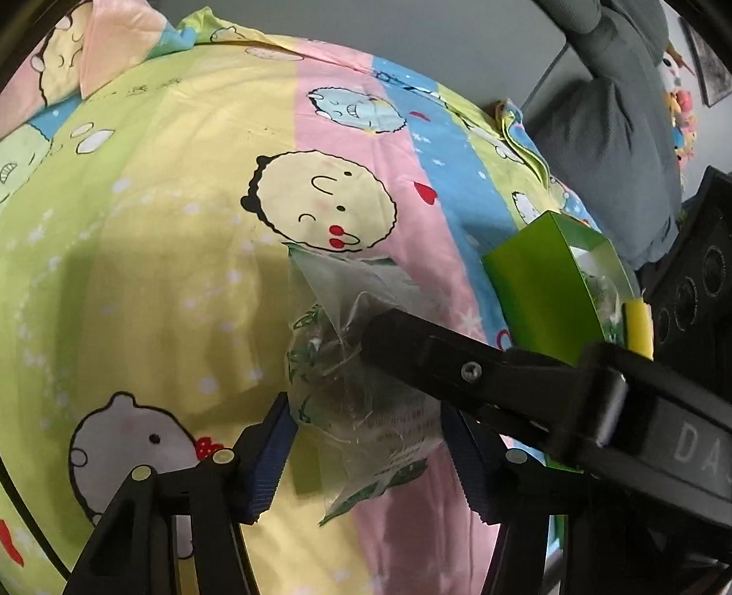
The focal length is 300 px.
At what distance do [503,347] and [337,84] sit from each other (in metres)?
0.322

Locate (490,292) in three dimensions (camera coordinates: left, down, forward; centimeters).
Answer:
(-9.4, -0.5, 21.2)

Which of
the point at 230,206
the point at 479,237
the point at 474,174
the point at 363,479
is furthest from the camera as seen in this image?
the point at 474,174

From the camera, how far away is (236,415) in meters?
0.110

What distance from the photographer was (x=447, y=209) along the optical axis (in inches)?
9.40

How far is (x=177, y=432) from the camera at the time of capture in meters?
0.095

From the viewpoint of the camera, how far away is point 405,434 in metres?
0.098

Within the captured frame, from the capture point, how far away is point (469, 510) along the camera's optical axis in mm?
130

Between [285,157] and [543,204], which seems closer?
[285,157]

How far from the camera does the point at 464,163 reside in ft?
1.005

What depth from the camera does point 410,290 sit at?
0.419 feet

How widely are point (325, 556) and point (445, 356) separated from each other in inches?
4.26

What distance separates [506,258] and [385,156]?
13.0 cm

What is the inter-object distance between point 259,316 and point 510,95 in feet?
2.130

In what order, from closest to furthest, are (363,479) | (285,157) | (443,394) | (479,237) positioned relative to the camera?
1. (443,394)
2. (363,479)
3. (285,157)
4. (479,237)

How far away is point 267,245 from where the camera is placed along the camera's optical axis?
0.498ft

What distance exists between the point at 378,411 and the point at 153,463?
95 millimetres

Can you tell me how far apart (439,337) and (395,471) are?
0.063m

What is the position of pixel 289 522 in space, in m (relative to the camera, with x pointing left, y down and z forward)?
(0.033, 0.094, 0.097)

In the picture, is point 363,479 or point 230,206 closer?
point 363,479

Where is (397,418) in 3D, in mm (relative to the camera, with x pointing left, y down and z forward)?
(-11, 42, 98)

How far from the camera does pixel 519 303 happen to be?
197mm

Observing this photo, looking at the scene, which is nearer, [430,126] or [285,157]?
[285,157]
